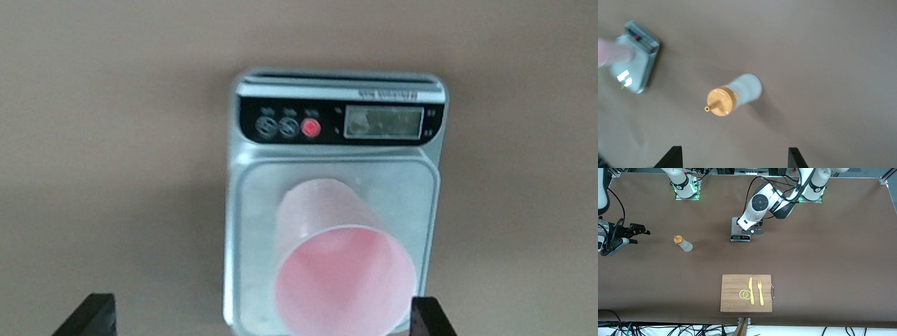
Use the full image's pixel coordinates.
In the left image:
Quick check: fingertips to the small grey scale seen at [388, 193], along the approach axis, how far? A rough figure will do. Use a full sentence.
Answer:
Only counting the approach direction, the small grey scale seen at [388, 193] is forward of the fingertip plane by 18 centimeters.
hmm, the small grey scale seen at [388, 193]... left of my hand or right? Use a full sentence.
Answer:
Measured against the claw, the small grey scale seen at [388, 193] lies right.
